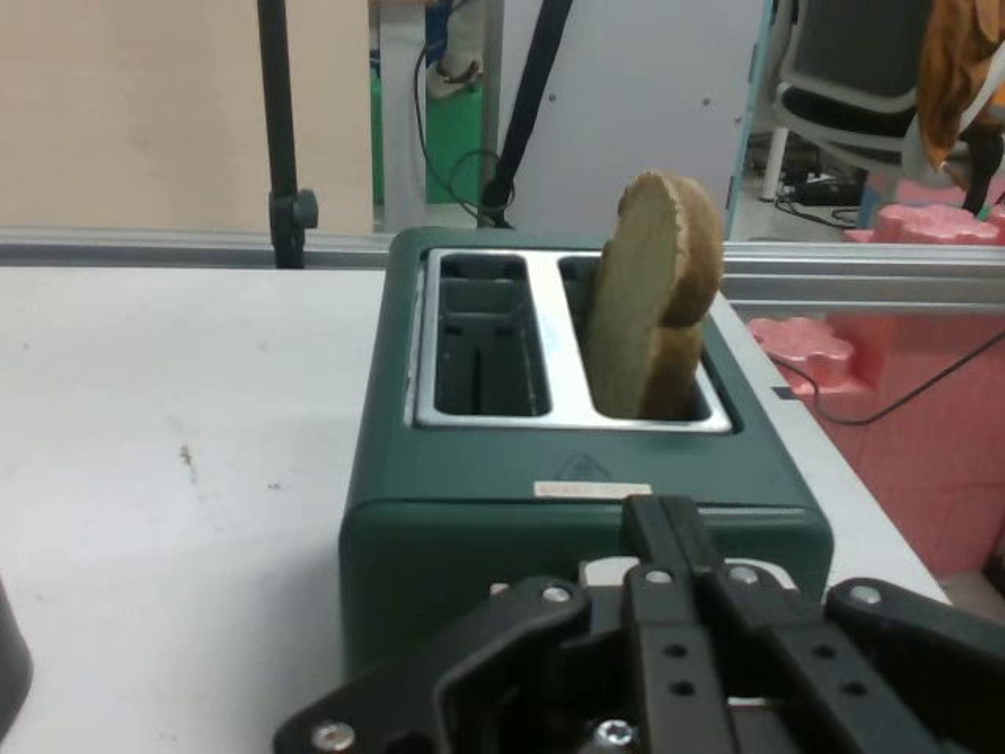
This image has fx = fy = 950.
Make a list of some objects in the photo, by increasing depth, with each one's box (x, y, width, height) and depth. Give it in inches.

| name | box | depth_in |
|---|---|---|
| green toaster | [339, 229, 493, 443] | 10.2 |
| bread slice | [584, 171, 138, 248] | 12.2 |
| pink plastic stool | [867, 204, 135, 41] | 45.2 |
| pink plastic stool | [747, 317, 115, 77] | 46.3 |
| brown jacket | [917, 0, 88, 168] | 56.3 |
| gray office chair | [771, 0, 234, 187] | 67.4 |
| green box | [371, 72, 111, 132] | 99.0 |

